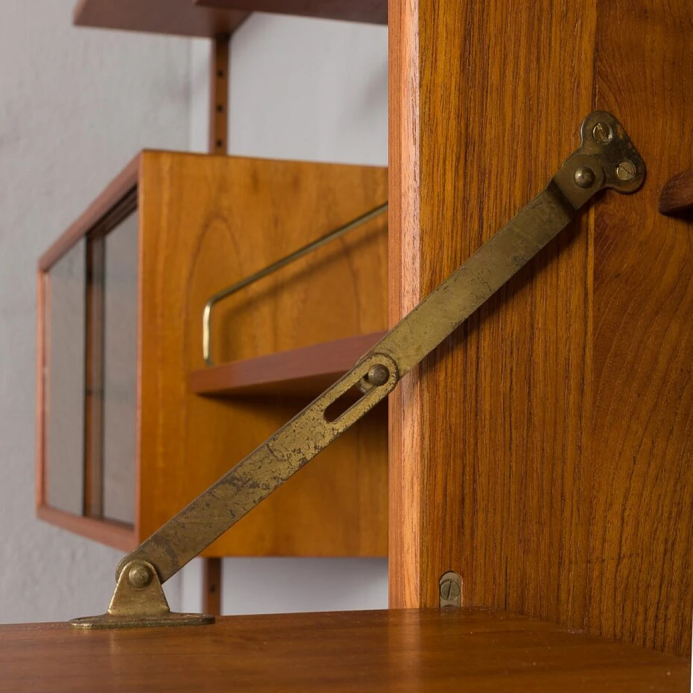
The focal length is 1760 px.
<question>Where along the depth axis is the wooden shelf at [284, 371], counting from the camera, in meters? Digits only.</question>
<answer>1.443</answer>
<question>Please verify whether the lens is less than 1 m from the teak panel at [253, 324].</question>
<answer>Nope.</answer>
